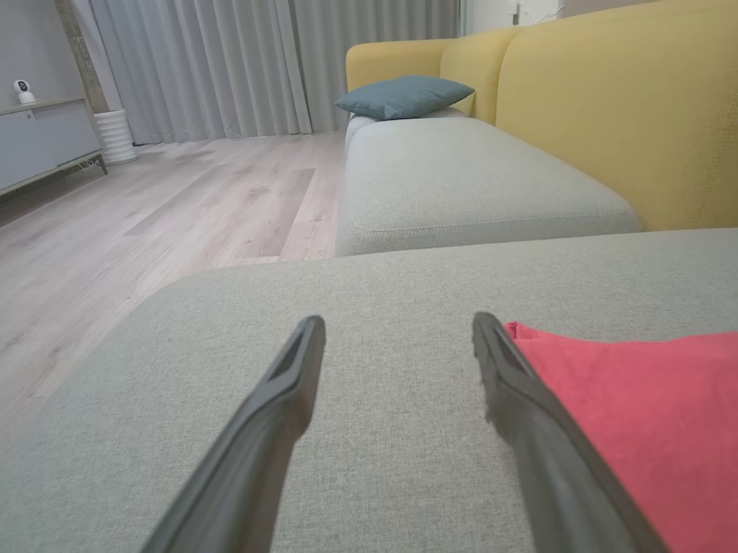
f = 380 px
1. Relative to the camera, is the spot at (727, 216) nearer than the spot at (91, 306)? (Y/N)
Y.
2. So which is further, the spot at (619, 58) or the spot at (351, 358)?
Of the spot at (619, 58) and the spot at (351, 358), the one farther from the camera is the spot at (619, 58).
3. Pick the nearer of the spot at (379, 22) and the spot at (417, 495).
Of the spot at (379, 22) and the spot at (417, 495), the camera is closer to the spot at (417, 495).
